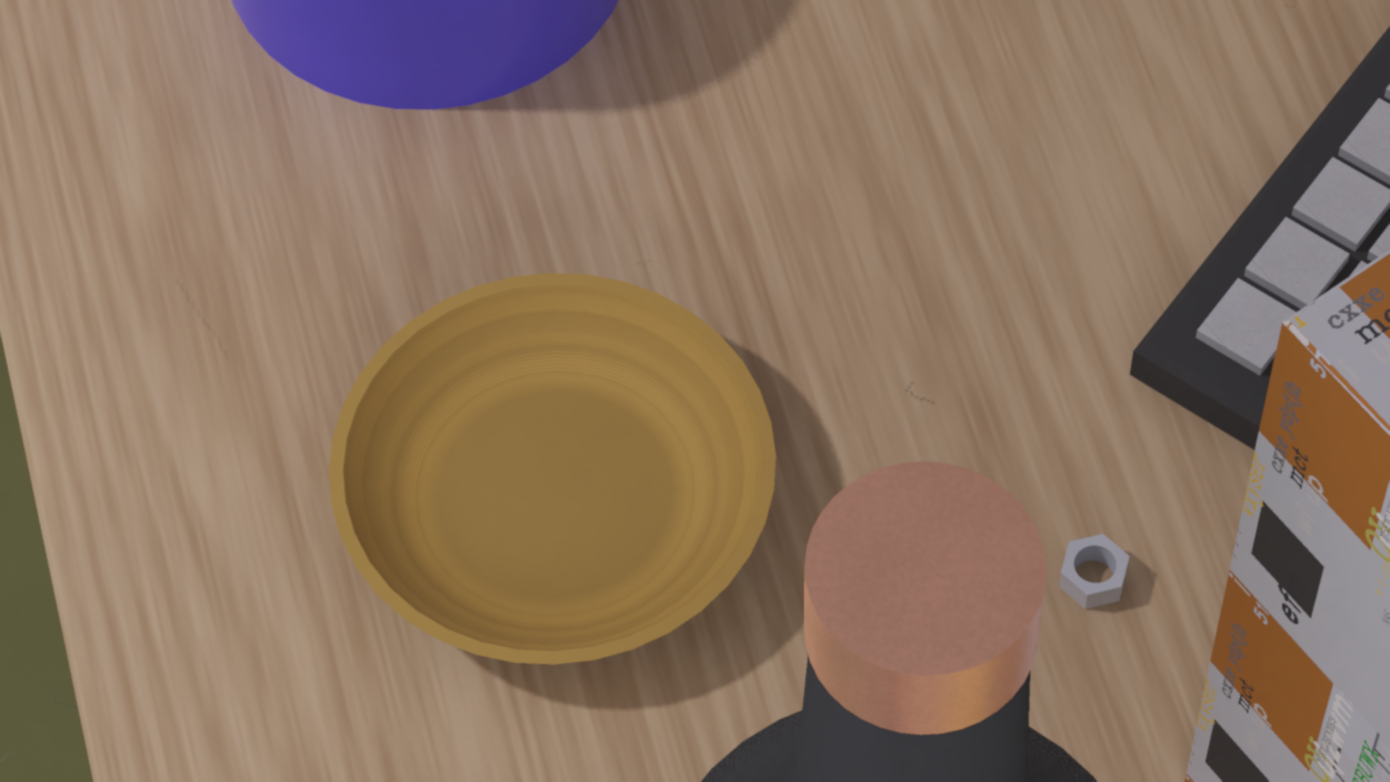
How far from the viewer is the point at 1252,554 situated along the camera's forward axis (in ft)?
2.302

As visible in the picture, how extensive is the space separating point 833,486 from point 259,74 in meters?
0.167

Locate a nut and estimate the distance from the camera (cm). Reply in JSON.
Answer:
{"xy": [1098, 553], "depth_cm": 82.8}

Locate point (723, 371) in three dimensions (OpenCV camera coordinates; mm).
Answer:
(6, -4, 838)

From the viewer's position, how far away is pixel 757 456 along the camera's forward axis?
2.712 ft

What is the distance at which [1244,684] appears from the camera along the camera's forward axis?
0.738 metres

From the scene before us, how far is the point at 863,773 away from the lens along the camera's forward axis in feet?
1.690

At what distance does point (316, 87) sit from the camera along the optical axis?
89.5cm

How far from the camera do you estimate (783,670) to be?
81.9cm

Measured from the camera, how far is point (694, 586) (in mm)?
816

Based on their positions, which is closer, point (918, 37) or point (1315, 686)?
point (1315, 686)

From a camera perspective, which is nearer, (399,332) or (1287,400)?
(1287,400)

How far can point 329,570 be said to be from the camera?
0.833 metres

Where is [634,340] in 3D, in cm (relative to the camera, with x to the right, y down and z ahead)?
(-1.3, -1.1, 84.8)

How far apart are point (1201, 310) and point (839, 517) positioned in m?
0.362

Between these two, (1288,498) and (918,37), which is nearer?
(1288,498)

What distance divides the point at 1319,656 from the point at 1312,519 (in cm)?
3.9

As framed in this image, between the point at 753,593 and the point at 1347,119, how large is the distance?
0.171 metres
